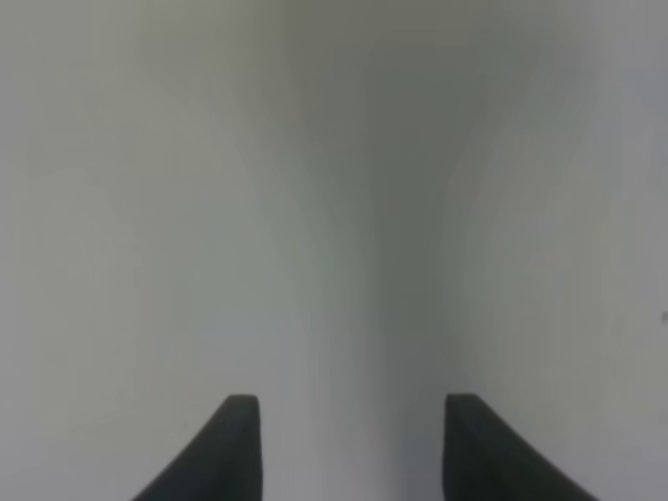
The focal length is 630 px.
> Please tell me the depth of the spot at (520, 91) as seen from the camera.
Approx. 237 mm.
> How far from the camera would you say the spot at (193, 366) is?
Approx. 282 mm.
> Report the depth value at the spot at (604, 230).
Approx. 247 mm.
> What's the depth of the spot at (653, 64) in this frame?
Approx. 236 mm.
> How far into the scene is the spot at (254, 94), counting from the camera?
Approx. 249 mm.
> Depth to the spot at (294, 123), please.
Approx. 250 mm.
